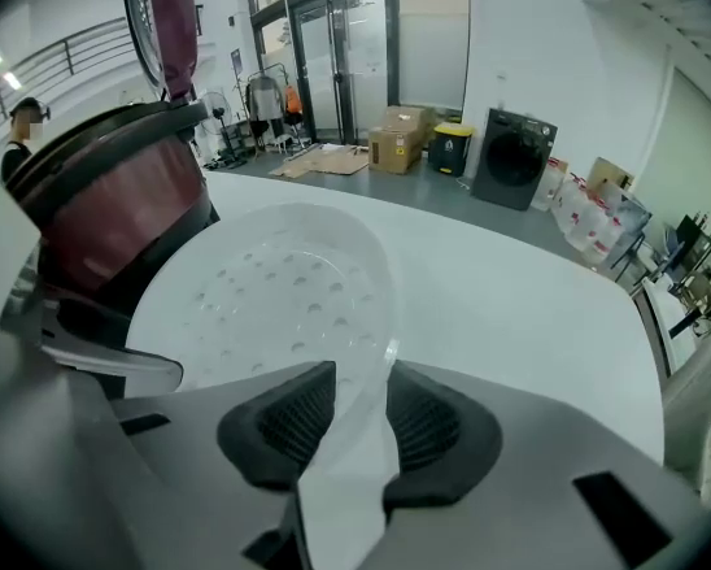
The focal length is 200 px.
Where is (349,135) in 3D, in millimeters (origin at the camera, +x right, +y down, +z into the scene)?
(-111, -2399, 2646)

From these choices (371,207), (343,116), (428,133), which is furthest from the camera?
(343,116)

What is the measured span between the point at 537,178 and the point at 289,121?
134.20 inches

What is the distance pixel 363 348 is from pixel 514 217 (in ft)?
6.721

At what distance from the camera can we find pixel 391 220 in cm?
24.0

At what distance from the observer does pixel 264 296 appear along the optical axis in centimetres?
15.9

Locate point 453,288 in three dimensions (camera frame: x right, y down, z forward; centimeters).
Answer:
(8.9, 0.5, 16.8)

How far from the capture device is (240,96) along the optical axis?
2.095 m

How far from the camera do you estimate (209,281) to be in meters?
0.164

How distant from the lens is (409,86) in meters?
1.727

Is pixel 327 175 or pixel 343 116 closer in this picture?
pixel 327 175

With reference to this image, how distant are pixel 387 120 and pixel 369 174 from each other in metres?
0.723

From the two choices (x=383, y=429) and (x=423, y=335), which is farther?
(x=423, y=335)

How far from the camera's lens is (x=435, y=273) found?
0.181 m

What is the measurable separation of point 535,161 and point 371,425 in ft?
6.837

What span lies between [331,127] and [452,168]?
2139 millimetres

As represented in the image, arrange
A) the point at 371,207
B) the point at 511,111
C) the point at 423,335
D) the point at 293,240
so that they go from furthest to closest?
1. the point at 511,111
2. the point at 371,207
3. the point at 293,240
4. the point at 423,335

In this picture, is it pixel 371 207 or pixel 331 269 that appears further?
pixel 371 207

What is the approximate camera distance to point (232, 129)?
8.973 feet

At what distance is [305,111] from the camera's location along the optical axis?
251.0 centimetres

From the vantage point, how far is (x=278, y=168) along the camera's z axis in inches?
97.54

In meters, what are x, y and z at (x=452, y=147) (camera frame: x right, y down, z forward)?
(1.044, -1.464, 1.673)

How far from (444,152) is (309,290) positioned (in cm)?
241.0
